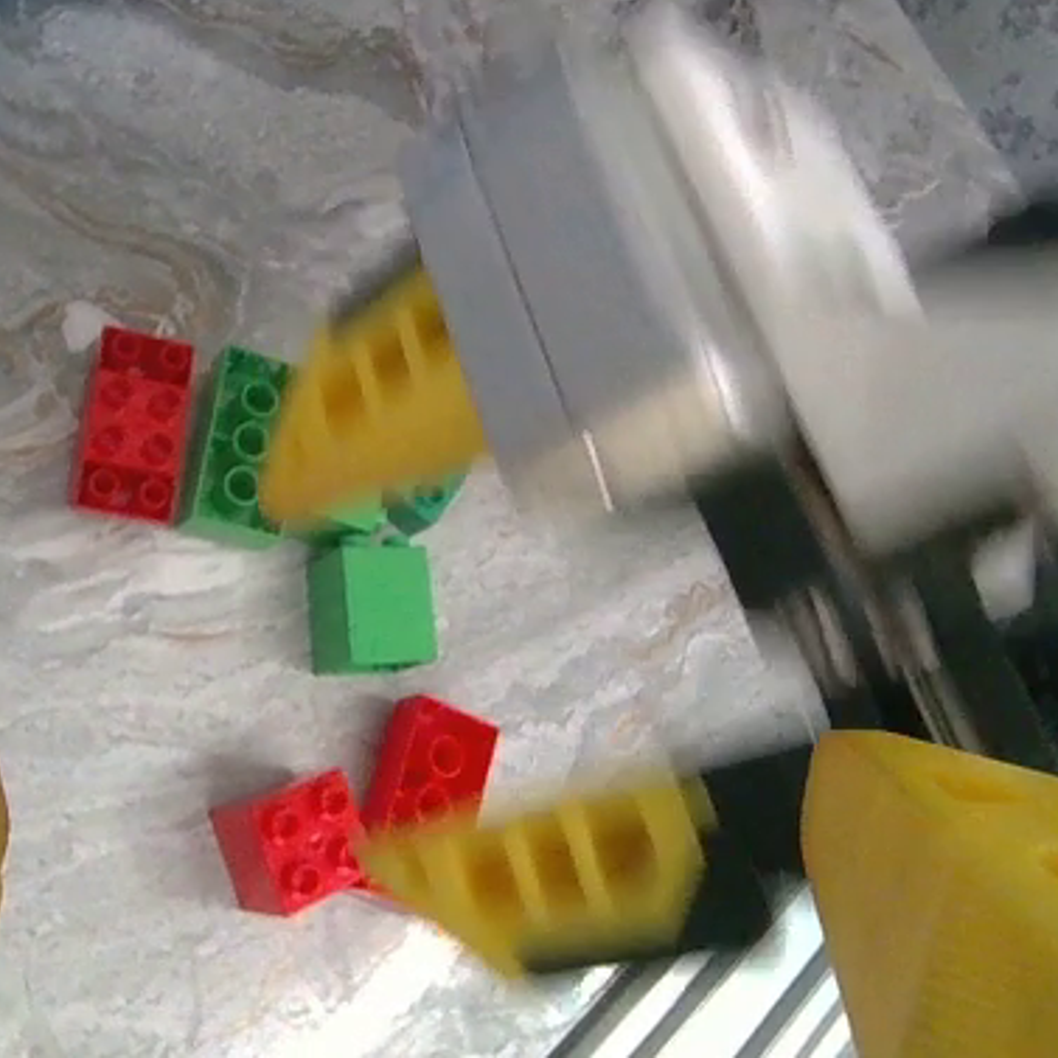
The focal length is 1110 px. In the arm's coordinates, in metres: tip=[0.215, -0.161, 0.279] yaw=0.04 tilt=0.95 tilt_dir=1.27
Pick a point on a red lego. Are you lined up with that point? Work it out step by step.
Red lego: at (287, 840)
Going straight down, the gripper lands at: (4, 860)
Offset right in the image: about 0.072 m
Offset up in the image: about 0.006 m
Image right, in the arm's axes = (cos(yaw), sin(yaw)) = (cos(0.04), sin(0.04)) = (0.999, 0.040)
Image up, in the arm's axes = (-sin(yaw), cos(yaw)) = (-0.040, 0.999)
Move = offset right * image right + offset up * image up = 0.072 * (0.999, 0.040) + 0.006 * (-0.040, 0.999) = (0.072, 0.009) m
New position = tip + move = (0.215, -0.161) + (0.072, 0.009) = (0.287, -0.152) m
Distance to move = sqrt(0.072^2 + 0.009^2) = 0.073 m
Lined up (within 0.02 m)? 0.073 >= 0.02, so no
